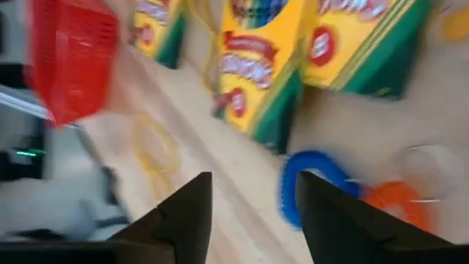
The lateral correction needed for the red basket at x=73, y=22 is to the left.
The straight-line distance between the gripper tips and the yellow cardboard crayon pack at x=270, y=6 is 9.1 cm.
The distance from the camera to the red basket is 25.9 cm.
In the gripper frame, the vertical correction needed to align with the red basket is 6.0 cm up.
